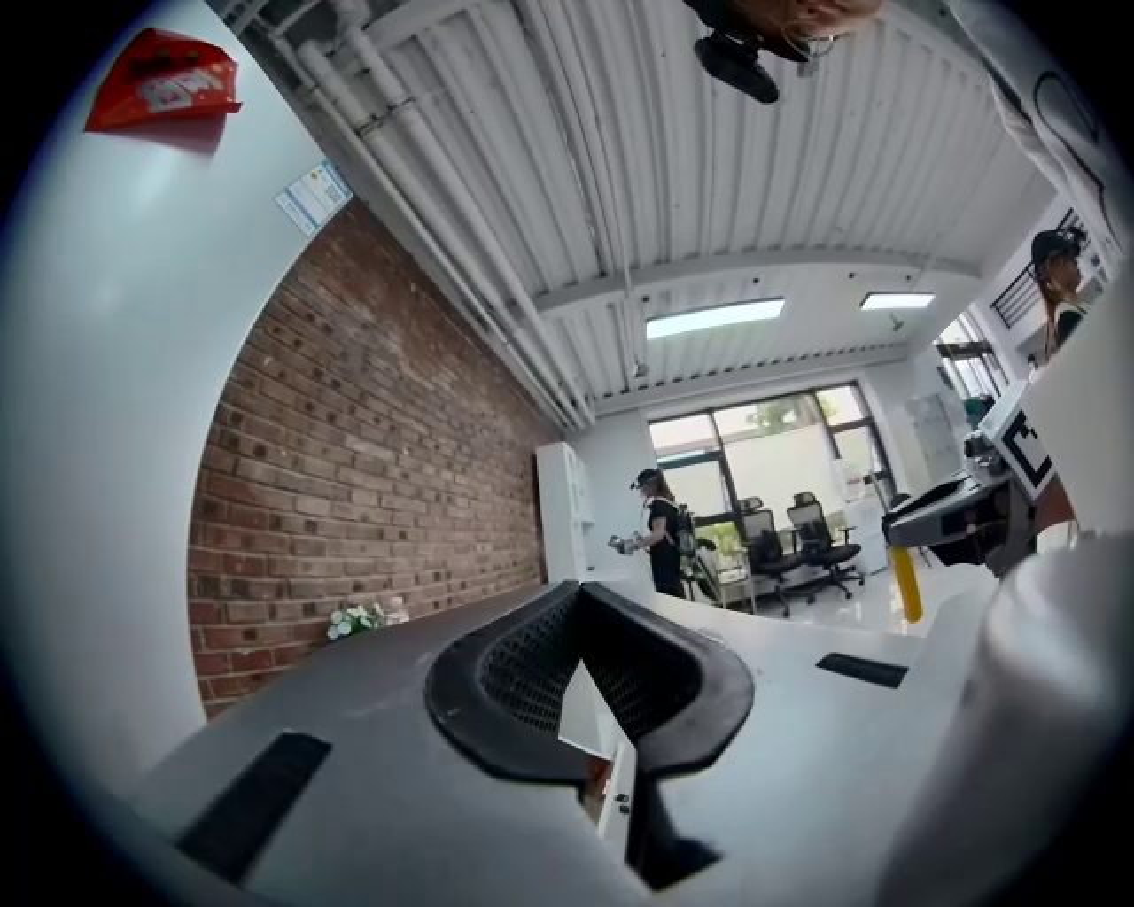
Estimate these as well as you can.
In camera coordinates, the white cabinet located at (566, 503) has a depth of 2.096 m.
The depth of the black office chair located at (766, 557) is 2.467 m.
